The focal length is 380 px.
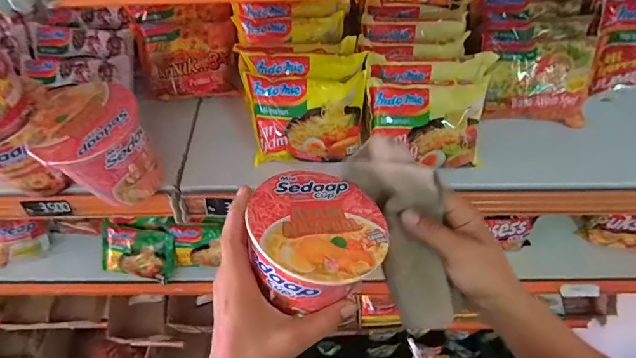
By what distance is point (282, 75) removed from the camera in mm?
438

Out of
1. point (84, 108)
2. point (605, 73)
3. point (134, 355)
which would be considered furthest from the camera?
point (134, 355)

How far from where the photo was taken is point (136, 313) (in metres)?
1.10

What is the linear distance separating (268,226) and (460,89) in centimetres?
29.0

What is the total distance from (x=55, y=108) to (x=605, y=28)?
2.136ft

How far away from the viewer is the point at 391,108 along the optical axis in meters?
0.43

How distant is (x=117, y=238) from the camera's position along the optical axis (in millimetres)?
762

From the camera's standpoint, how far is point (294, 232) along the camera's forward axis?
0.27m

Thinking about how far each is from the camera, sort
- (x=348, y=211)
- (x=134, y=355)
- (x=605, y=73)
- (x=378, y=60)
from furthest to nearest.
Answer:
(x=134, y=355), (x=605, y=73), (x=378, y=60), (x=348, y=211)

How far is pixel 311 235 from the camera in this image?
0.27 meters

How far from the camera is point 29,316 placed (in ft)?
3.69

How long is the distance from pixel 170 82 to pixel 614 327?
124.3cm

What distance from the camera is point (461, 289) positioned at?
0.29m

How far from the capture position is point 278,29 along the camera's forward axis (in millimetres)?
478

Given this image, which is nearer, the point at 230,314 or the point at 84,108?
the point at 230,314

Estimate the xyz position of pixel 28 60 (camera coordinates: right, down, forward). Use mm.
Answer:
(-397, -163, 521)

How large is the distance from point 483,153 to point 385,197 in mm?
839

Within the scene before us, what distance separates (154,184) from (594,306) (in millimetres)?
1167

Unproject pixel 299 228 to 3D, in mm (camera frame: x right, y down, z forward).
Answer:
(-13, 36, 274)

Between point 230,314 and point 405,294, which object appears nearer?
point 230,314

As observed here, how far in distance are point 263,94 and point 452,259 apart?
265 mm

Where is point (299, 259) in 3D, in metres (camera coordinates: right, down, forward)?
(-0.013, 0.054, 0.255)

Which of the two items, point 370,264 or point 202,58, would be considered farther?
point 202,58
